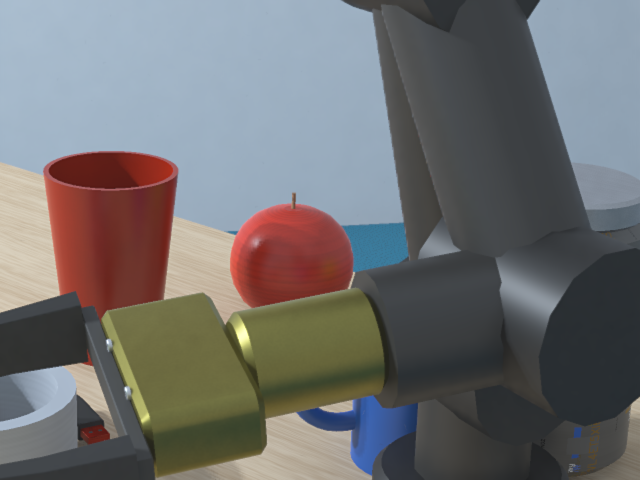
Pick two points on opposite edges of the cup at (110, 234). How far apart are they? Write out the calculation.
Physical span ≈ 6.8 cm
Edges: (53, 242), (171, 226)
Apparent span = √((171 − 53)² + (242 − 226)²) = 119 px
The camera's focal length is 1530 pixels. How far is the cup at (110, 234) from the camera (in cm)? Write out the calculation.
Depth = focal length × physical span ÷ apparent span = 1530 × 6.8 ÷ 119 = 87.4 cm
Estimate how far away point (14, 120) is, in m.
3.492
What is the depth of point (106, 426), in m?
0.821
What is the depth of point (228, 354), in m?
0.552
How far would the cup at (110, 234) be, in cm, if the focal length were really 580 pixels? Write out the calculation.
Depth = focal length × physical span ÷ apparent span = 580 × 6.8 ÷ 119 = 33.1 cm
